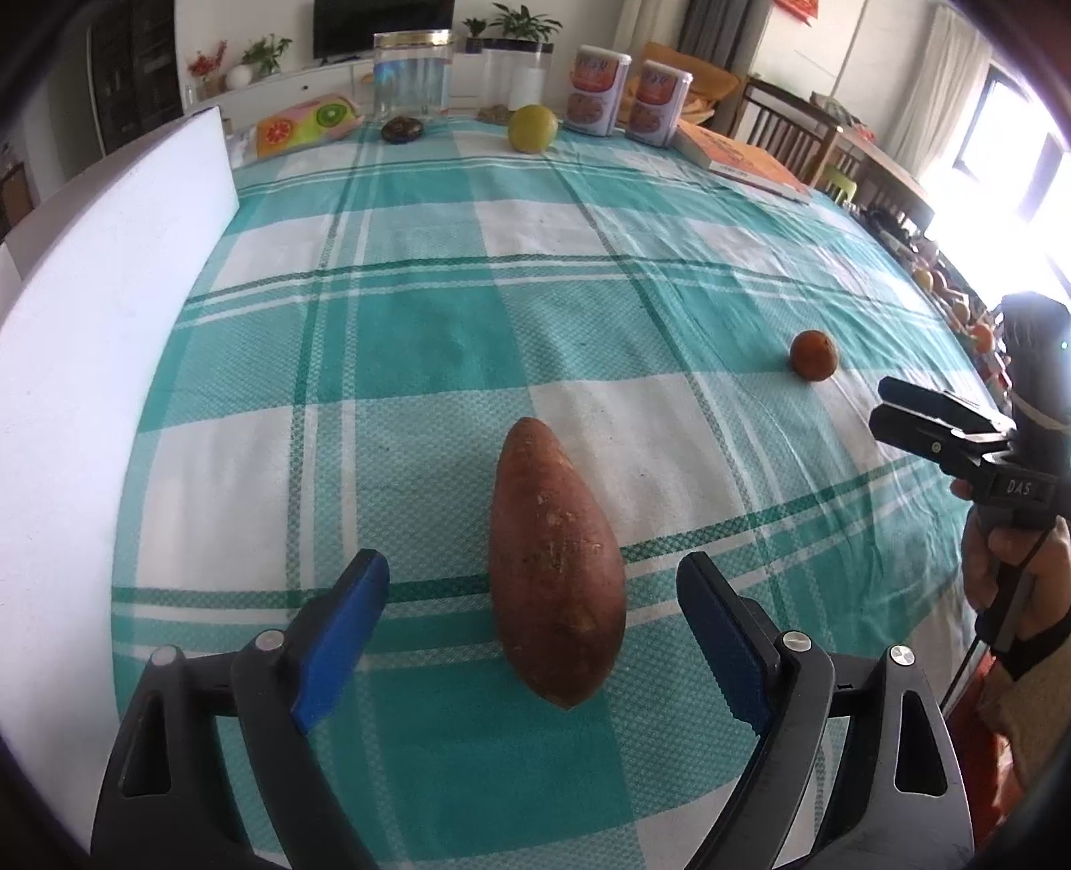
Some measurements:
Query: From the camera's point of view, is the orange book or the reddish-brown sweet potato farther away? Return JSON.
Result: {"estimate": "orange book"}
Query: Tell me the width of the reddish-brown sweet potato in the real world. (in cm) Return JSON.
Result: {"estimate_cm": 3.7}
